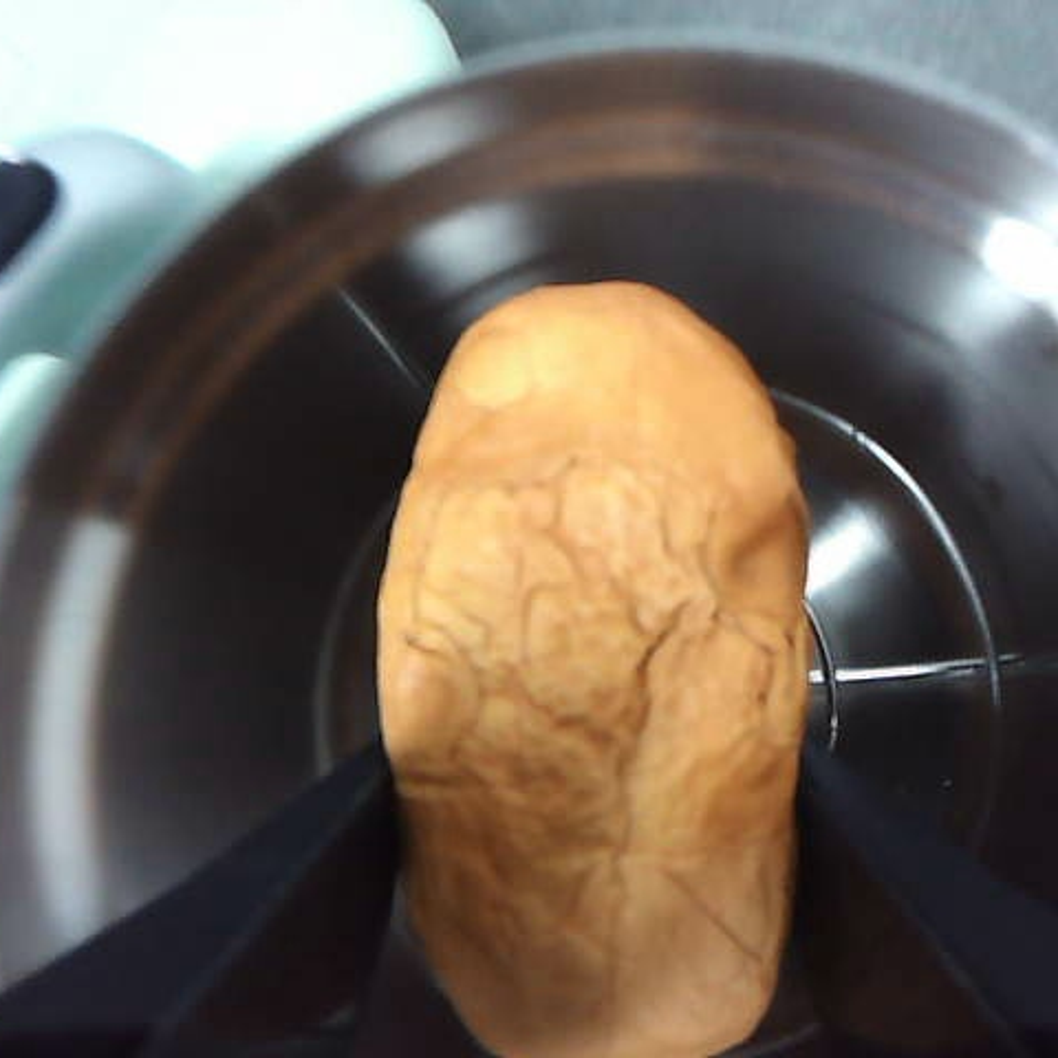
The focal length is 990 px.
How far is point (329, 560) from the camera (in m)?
0.165
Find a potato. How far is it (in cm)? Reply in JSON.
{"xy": [594, 627], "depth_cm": 10.4}
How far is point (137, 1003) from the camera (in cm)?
7.0
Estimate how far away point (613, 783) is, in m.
0.102
